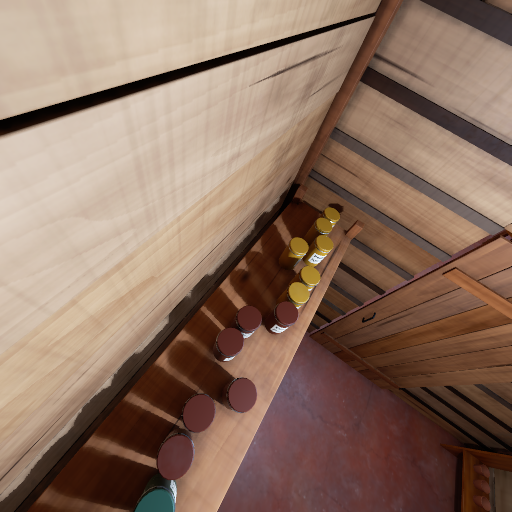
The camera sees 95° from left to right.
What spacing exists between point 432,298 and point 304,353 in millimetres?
1530

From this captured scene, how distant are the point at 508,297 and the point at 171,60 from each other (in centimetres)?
175.4

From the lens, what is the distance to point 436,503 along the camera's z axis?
7.217ft

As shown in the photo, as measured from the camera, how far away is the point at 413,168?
1096 mm

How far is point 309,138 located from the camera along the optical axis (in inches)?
42.58

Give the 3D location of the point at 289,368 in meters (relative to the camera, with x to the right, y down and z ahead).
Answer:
(0.359, 1.206, 2.500)

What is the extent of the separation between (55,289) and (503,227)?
1.58 m

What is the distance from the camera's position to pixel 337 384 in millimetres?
2537

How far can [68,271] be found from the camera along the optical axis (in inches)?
12.01

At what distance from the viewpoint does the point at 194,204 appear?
0.50 metres

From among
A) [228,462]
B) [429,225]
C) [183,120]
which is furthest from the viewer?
[429,225]

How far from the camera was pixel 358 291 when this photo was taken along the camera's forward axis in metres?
1.85

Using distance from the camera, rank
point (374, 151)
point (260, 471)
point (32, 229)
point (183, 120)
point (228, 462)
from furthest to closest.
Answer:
point (260, 471) → point (374, 151) → point (228, 462) → point (183, 120) → point (32, 229)

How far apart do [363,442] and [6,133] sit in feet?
10.32

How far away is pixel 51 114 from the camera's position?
19.6 cm

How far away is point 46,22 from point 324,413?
293.5 centimetres

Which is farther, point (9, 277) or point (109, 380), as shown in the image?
point (109, 380)

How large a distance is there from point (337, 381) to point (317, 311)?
0.89 metres

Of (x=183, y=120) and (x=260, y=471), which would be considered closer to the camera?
(x=183, y=120)

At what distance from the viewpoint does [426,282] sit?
141.4cm

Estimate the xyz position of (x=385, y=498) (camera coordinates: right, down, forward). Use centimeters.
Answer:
(117.9, 220.8, 212.4)

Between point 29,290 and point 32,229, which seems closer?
point 32,229

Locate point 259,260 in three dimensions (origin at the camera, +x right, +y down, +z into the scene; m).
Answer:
(0.016, 0.021, 1.071)
